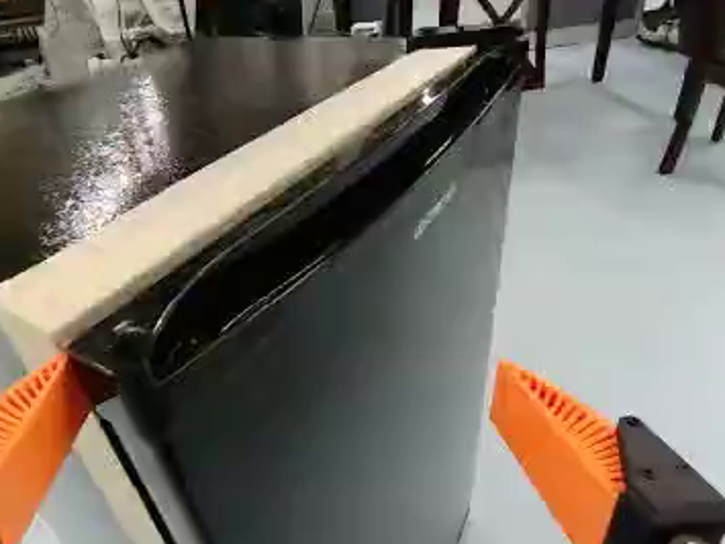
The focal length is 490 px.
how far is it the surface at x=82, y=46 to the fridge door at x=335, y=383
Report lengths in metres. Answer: 2.87
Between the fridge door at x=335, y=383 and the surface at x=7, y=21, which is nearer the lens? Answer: fridge door at x=335, y=383
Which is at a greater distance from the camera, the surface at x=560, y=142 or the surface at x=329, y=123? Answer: surface at x=560, y=142
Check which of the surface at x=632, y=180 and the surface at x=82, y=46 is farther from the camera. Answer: surface at x=82, y=46
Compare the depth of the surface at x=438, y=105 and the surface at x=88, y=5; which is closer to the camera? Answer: surface at x=438, y=105
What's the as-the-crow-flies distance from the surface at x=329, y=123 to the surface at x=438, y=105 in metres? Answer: 0.09
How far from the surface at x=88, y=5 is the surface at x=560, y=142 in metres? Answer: 2.32
